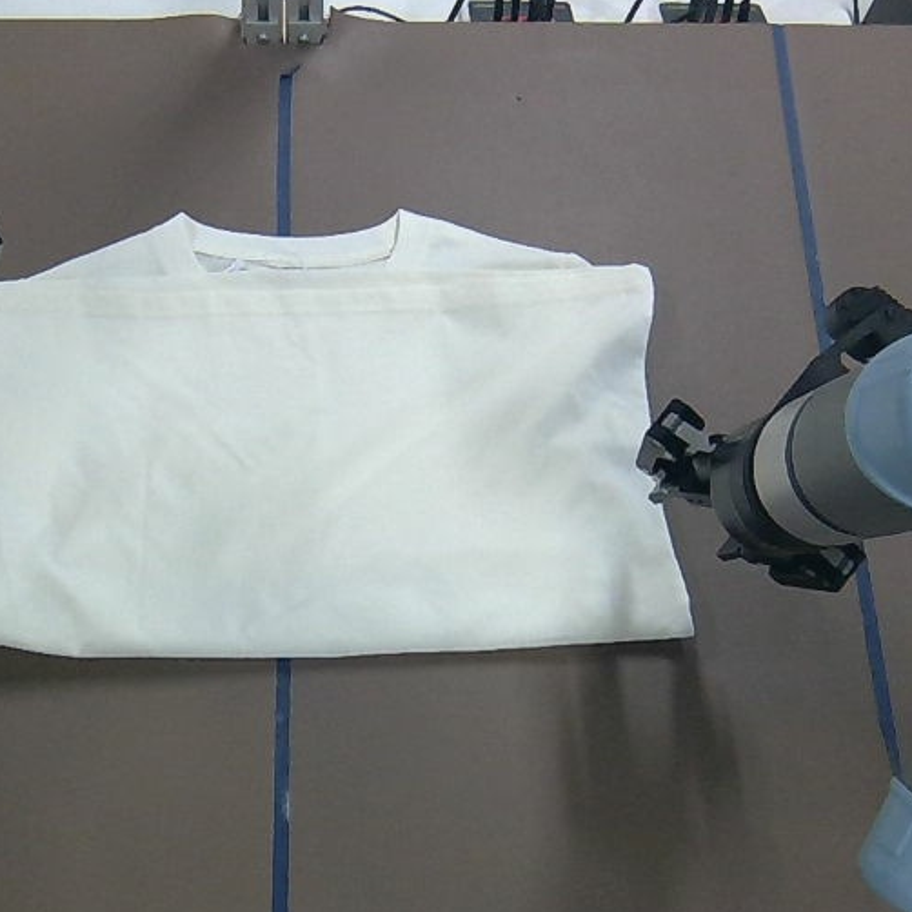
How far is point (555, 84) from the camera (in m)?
1.027
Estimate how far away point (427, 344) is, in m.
0.931
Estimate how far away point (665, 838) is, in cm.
81.3
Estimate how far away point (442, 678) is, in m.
0.848
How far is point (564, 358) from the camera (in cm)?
89.8
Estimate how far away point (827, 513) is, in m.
0.573
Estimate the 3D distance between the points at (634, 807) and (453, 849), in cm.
12.3
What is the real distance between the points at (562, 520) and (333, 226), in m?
0.301
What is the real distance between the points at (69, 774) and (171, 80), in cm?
57.2
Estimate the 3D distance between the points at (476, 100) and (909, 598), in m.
0.512
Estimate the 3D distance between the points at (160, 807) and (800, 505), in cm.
43.3
